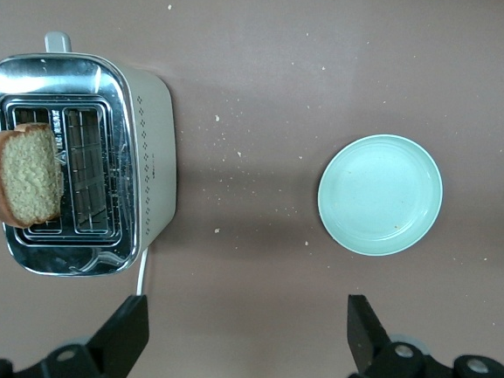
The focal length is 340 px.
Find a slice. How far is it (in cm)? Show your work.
Pixel: (24, 168)
Edges: (24, 124), (24, 227)
Apparent size = 227 - 124 = 103 px
Real size ≈ 10.6 cm
Distance = focal length * real size / apparent size = 340 * 10.6 / 103 = 35.0 cm
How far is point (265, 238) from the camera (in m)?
0.568
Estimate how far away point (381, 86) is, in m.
0.522
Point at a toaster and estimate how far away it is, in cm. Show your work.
Pixel: (107, 109)
Edges: (77, 53), (89, 275)
Apparent size = sqrt((89 - 77)^2 + (275 - 53)^2) = 222 px
Real size ≈ 24.2 cm
Distance = focal length * real size / apparent size = 340 * 24.2 / 222 = 37.1 cm
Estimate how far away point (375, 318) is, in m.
0.125
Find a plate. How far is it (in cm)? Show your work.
Pixel: (381, 185)
Edges: (318, 195), (442, 195)
Apparent size = 442 - 318 = 124 px
Real size ≈ 19.8 cm
Distance = focal length * real size / apparent size = 340 * 19.8 / 124 = 54.3 cm
